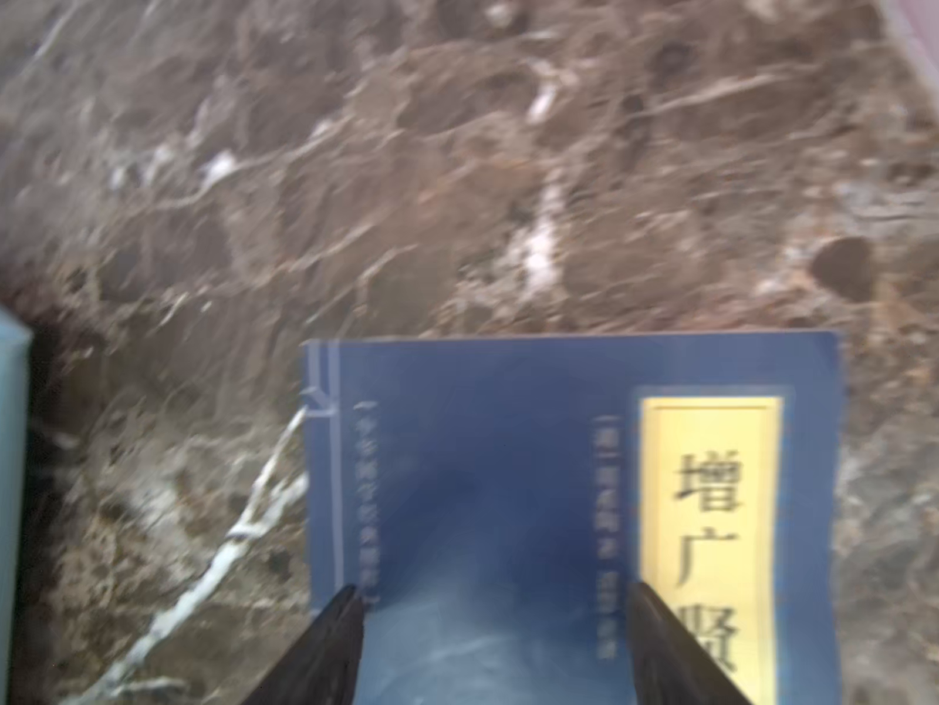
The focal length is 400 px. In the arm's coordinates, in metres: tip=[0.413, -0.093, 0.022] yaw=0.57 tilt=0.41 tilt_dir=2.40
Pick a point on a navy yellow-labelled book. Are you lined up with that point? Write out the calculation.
Navy yellow-labelled book: pixel (526, 473)
Spot straight below the gripper: (487, 563)
Offset right in the image ≈ 0.009 m
Offset up in the image ≈ 0.022 m
Image right, in the arm's axes = (cos(yaw), sin(yaw)) = (cos(0.57), sin(0.57)) = (0.842, 0.540)
Image up, in the arm's axes = (-sin(yaw), cos(yaw)) = (-0.540, 0.842)
Move = offset right · image right + offset up · image up = 0.009 · (0.842, 0.540) + 0.022 · (-0.540, 0.842) = (-0.004, 0.023) m
Target = tip + move = (0.413, -0.093) + (-0.004, 0.023) = (0.409, -0.070) m
Distance to move = √((-0.004)² + 0.023²) = 0.023 m
Lined up (within 0.02 m)? 0.023 ≥ 0.02, so no
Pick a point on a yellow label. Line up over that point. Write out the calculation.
Yellow label: pixel (710, 439)
Spot straight below the gripper: (487, 563)
Offset right in the image ≈ 0.054 m
Offset up in the image ≈ 0.031 m
Image right, in the arm's axes = (cos(yaw), sin(yaw)) = (cos(0.57), sin(0.57)) = (0.842, 0.540)
Image up, in the arm's axes = (-sin(yaw), cos(yaw)) = (-0.540, 0.842)
Move = offset right · image right + offset up · image up = 0.054 · (0.842, 0.540) + 0.031 · (-0.540, 0.842) = (0.029, 0.055) m
Target = tip + move = (0.413, -0.093) + (0.029, 0.055) = (0.442, -0.038) m
Distance to move = √(0.029² + 0.055²) = 0.062 m
Lined up already (within 0.02 m)? 0.062 ≥ 0.02, so no
